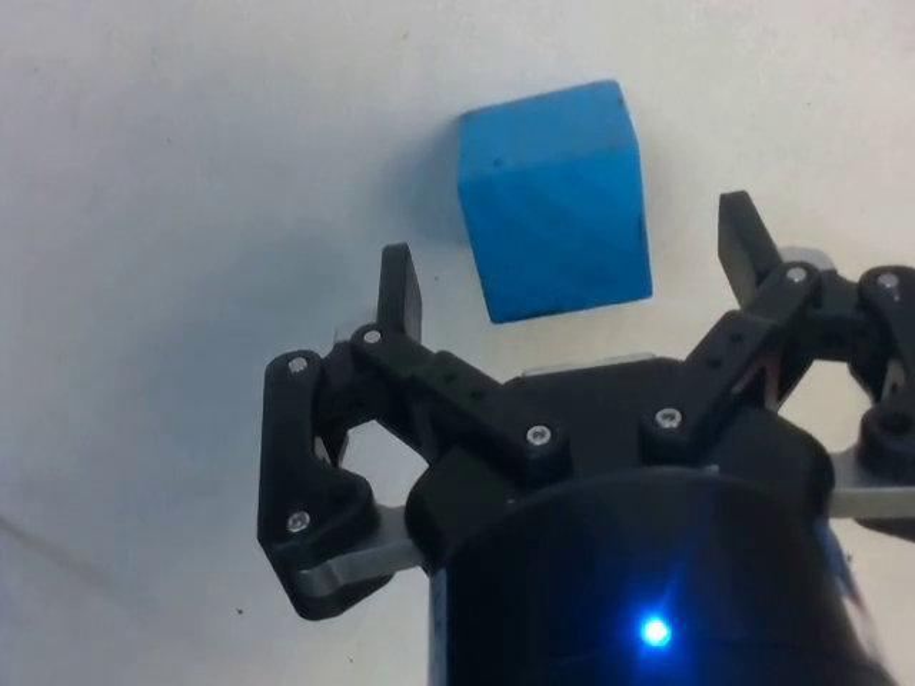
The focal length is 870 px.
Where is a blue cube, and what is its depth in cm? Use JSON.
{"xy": [554, 199], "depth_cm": 23.6}
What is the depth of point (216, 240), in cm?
30.9
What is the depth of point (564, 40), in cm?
26.3
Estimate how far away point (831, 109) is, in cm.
27.2
